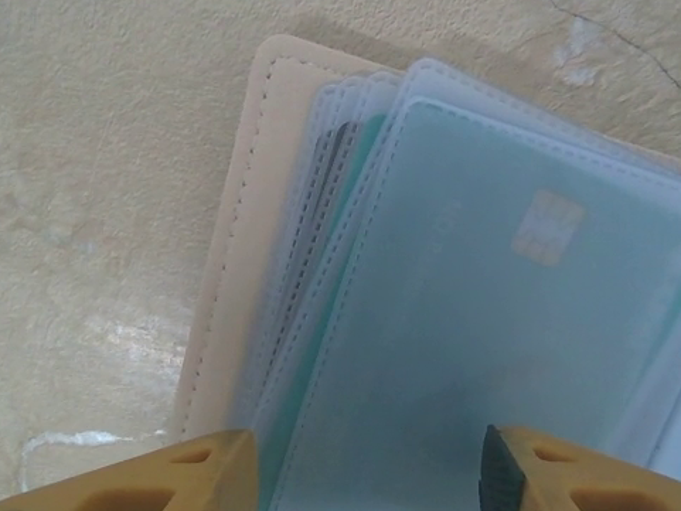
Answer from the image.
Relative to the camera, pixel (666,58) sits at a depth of 0.090 m.
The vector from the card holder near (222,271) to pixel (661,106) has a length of 0.083 m.
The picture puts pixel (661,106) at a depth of 0.092 m.
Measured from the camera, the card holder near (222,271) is 0.105 m away.
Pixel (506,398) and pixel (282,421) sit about 0.041 m from each other.
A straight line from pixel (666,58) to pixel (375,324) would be 0.067 m long.
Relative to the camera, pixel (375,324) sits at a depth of 0.098 m.
